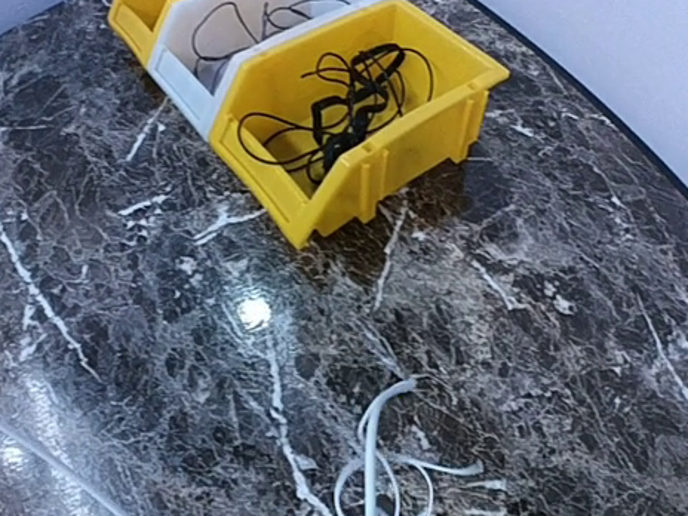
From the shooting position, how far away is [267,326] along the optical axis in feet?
1.037

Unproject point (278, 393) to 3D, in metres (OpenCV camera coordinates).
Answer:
(-0.040, 0.080, 0.294)

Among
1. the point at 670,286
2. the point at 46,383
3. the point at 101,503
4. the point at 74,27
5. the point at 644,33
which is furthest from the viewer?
the point at 74,27

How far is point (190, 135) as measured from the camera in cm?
40.3

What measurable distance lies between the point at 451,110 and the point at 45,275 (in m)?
0.313

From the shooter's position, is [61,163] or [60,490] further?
[61,163]

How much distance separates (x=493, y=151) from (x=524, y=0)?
219mm

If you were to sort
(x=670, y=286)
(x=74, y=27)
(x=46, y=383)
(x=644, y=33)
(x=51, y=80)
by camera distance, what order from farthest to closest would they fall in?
(x=74, y=27) → (x=51, y=80) → (x=644, y=33) → (x=670, y=286) → (x=46, y=383)

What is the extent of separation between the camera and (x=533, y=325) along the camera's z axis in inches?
12.22

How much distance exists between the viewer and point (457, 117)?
0.322 metres

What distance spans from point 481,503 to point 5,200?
44.1 cm

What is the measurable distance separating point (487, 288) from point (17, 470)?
338 millimetres

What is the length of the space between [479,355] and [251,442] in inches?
5.82

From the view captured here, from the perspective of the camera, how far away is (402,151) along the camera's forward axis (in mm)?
316

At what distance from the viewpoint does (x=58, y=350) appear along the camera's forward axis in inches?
12.22

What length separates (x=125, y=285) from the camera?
0.334 metres

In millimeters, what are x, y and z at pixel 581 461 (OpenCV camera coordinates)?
(143, 121, 264)

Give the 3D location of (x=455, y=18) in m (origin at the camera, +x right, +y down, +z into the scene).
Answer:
(0.113, -0.248, 0.478)

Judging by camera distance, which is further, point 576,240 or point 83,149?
point 83,149

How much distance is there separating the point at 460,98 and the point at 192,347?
231 millimetres

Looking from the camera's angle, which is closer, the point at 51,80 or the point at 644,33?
the point at 644,33

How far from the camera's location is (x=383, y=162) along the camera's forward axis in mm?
296

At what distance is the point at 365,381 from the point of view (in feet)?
0.971
